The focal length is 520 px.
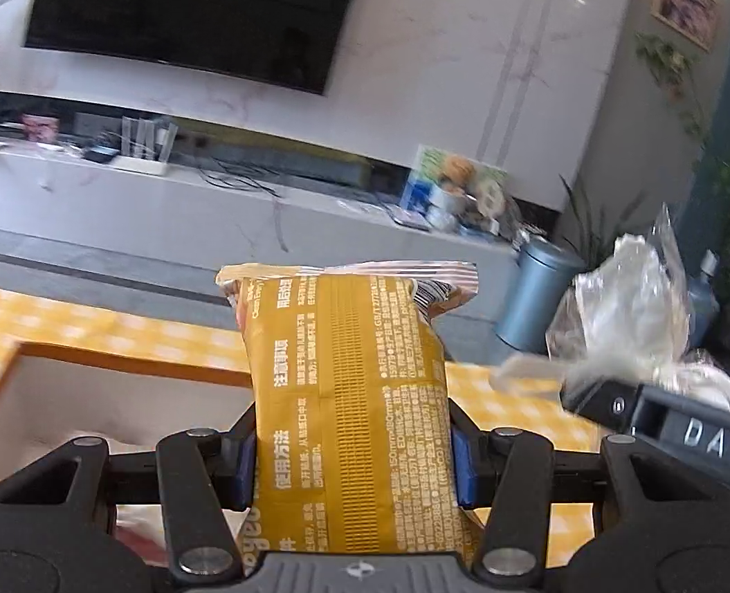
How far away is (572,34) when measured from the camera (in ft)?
5.924

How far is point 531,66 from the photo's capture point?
6.050 ft

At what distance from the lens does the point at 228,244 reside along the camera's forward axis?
5.616 feet

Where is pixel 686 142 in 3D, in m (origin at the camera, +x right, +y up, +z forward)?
(1.588, 0.750, 2.102)

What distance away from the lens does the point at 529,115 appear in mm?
1935

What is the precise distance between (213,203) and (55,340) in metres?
1.196

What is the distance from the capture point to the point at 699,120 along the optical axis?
6.737 ft

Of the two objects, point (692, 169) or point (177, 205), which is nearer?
point (177, 205)

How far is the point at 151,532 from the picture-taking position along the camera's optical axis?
10.75 inches

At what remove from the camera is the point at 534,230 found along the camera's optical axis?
2.096m

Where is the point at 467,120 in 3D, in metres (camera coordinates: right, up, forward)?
(0.401, 0.687, 1.909)

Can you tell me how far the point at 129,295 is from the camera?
1432mm

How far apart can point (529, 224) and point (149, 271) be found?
5.079ft

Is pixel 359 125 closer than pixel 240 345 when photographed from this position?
No

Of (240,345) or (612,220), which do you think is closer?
(240,345)

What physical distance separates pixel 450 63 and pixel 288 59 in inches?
24.22

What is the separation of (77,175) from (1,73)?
630mm
